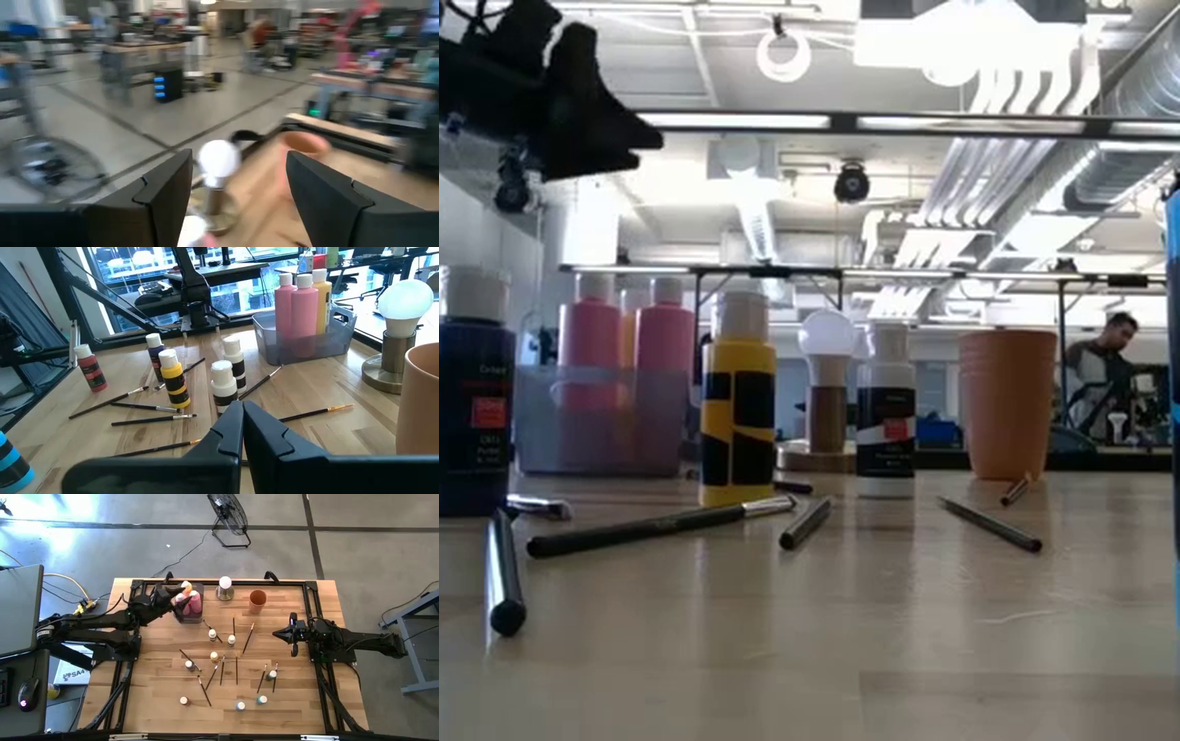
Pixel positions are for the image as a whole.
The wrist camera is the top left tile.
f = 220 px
Operator: How far is the white cap seen at <193, 230> from the fingertips, broken down into sideways, up-down and forward-back? Measure in cm. Count right and up and forward as positive.
Robot: (-3, -9, +5)
